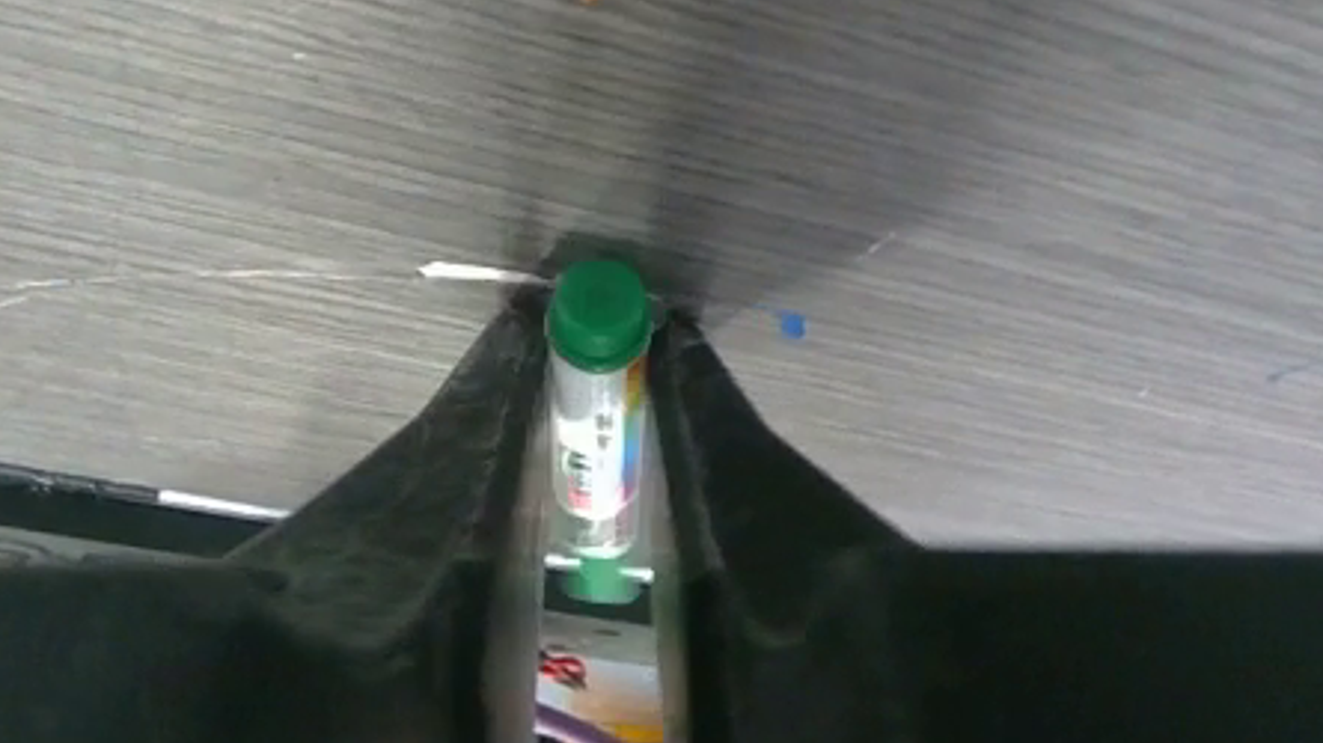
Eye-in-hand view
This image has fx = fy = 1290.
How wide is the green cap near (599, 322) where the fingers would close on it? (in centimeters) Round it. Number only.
1
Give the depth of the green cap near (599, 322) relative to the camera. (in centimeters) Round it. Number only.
13
